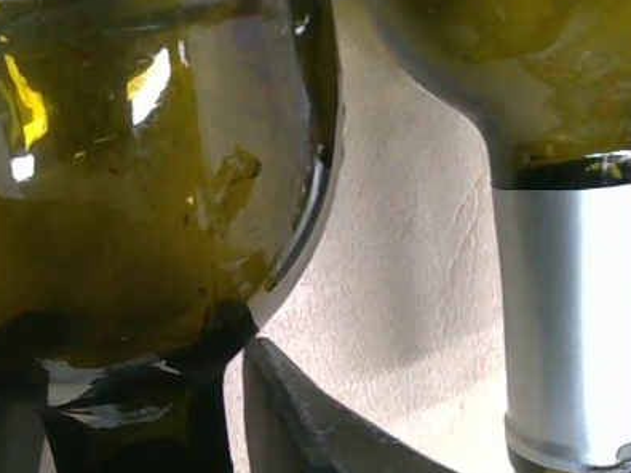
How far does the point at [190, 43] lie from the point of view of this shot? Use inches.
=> 2.6 in
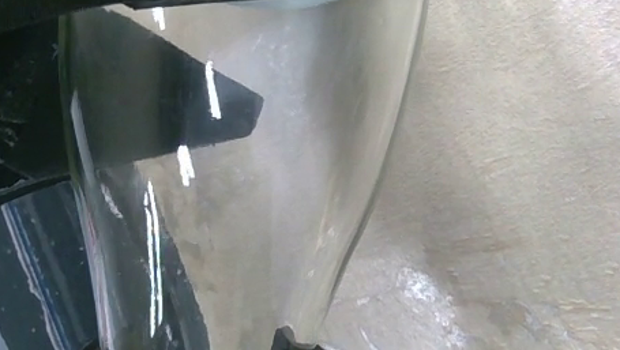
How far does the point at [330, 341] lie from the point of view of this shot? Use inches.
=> 9.3 in
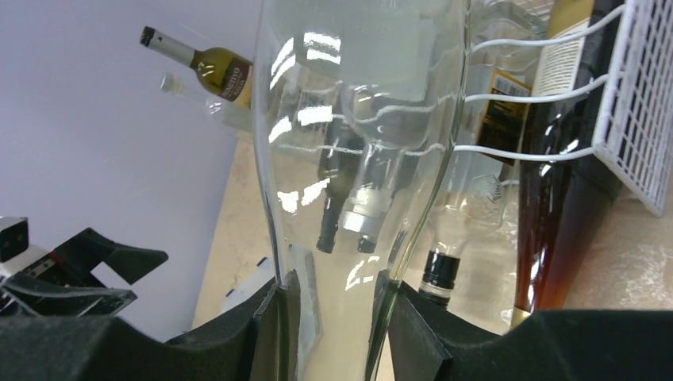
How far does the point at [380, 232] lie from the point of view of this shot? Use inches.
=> 4.3 in
